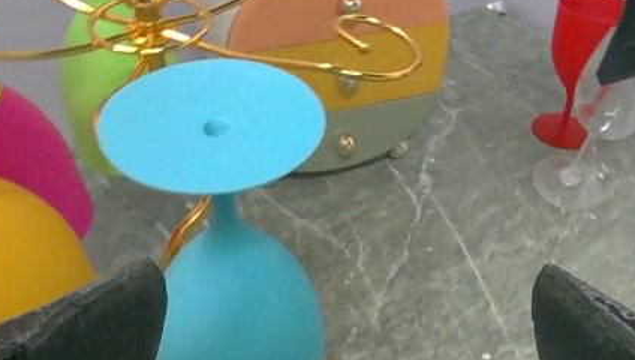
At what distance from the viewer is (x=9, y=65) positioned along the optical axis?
26.93 inches

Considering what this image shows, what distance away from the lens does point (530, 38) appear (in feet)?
3.172

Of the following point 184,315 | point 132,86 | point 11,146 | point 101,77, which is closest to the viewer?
point 132,86

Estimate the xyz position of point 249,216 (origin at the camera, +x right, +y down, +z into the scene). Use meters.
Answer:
(-0.069, 0.038, 0.675)

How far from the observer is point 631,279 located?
60.1 centimetres

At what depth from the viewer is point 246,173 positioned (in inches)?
8.14

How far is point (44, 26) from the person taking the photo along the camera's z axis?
67.7 cm

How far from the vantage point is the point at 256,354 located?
0.271 meters

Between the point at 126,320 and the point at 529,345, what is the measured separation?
49.0 centimetres

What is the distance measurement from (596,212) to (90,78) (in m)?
0.523

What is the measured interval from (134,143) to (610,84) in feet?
1.395

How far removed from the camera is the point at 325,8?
58.0 centimetres

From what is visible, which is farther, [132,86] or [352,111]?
[352,111]

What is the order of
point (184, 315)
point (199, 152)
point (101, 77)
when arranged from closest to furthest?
point (199, 152)
point (184, 315)
point (101, 77)

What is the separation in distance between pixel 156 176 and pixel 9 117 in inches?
7.29

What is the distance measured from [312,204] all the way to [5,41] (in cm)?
34.2

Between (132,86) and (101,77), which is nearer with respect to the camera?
(132,86)

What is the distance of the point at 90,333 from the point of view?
113 mm

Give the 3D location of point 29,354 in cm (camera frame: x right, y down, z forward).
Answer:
(-4.1, 2.5, 9.4)

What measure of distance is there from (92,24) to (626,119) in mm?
428

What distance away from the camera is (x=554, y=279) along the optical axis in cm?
12.8

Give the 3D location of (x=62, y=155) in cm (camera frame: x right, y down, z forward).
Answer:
(-14.4, -1.4, 38.2)

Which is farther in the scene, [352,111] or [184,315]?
[352,111]
